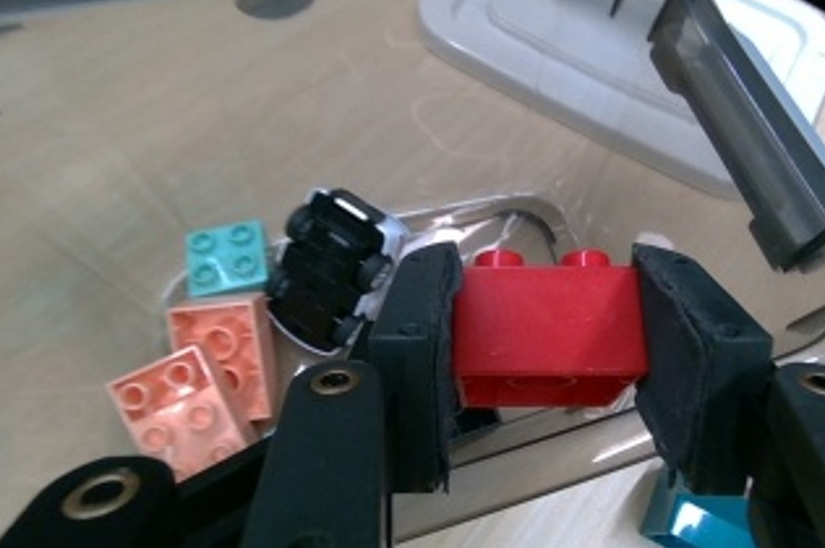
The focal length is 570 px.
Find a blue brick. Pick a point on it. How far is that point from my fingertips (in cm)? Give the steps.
Where the fingertips would meet: pixel (543, 301), depth ≈ 11.4 cm
Blue brick: pixel (225, 249), depth ≈ 24.3 cm
Forward = object depth - fingertip depth = 24.3 - 11.4 = 12.9 cm
Right of the fingertips ≈ -12.5 cm
Down from the fingertips ≈ -1.4 cm
Straight-line distance = √(forward² + right² + down²) = √(12.9² + (-12.5)² + (-1.4)²) = 18.0 cm
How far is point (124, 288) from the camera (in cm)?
23.0
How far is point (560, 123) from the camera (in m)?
0.320
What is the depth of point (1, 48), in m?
0.162
